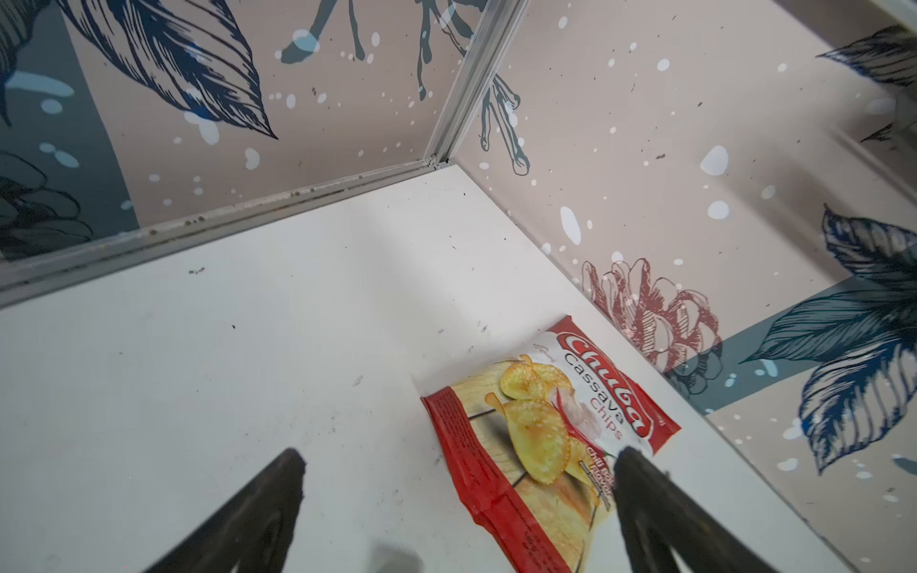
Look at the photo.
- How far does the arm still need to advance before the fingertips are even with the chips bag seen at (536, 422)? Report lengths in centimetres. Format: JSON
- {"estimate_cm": 15.4}
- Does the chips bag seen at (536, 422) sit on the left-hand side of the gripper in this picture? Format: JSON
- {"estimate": false}
